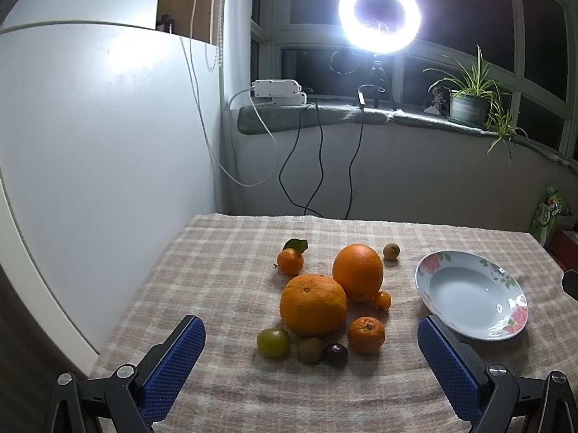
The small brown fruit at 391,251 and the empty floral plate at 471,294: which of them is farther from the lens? small brown fruit
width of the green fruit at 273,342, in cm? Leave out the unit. 3.4
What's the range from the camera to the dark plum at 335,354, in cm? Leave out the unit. 23.5
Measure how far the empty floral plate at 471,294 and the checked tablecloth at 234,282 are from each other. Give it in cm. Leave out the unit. 34.1
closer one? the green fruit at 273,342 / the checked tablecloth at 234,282 green fruit
